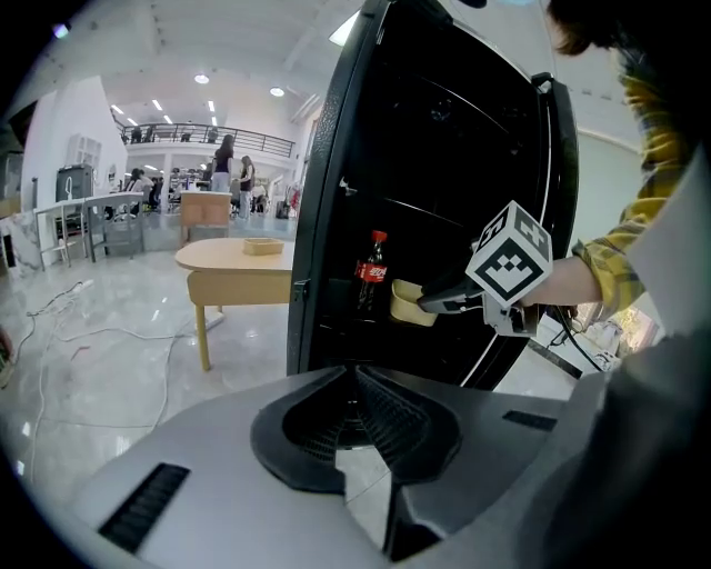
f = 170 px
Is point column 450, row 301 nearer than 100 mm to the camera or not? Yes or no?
No.
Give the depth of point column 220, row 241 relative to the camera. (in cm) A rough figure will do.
66
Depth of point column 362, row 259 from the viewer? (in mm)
314
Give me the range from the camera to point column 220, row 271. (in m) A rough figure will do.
0.41
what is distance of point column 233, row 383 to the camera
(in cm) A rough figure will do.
51
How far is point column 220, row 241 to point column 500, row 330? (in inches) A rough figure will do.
39
